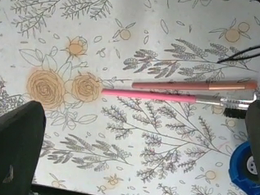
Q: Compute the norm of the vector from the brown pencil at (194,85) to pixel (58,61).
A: 13 cm
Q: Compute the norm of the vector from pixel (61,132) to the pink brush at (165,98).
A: 11 cm
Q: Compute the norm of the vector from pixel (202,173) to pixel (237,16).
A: 14 cm
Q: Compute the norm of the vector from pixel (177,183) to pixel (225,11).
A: 16 cm
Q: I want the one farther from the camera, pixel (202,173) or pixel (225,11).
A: pixel (202,173)
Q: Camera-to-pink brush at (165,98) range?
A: 31 cm
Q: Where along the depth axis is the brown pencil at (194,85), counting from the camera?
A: 30 cm
